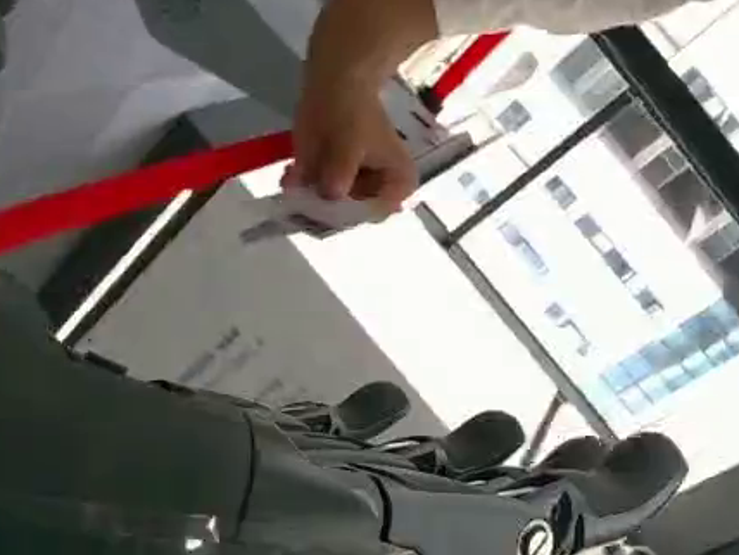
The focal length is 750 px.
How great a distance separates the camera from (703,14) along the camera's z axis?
3248 mm

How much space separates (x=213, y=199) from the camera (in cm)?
338.5

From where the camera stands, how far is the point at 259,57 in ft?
4.205

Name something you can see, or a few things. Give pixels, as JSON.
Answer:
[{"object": "card", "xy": [318, 210]}]

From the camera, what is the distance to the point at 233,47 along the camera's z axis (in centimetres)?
129.5
